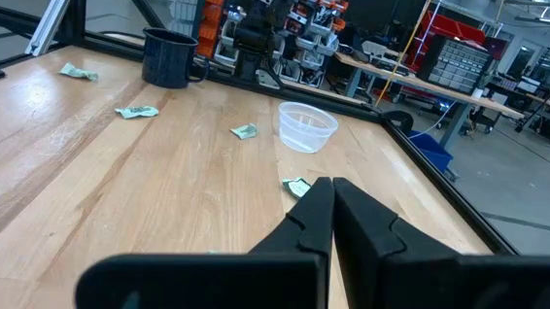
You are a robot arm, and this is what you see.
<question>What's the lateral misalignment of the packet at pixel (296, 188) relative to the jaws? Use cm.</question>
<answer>left by 1.4 cm</answer>
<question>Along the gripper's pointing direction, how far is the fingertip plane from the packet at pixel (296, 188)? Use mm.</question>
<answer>271 mm</answer>
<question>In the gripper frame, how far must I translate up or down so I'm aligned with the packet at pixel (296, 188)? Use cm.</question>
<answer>down by 15.5 cm</answer>
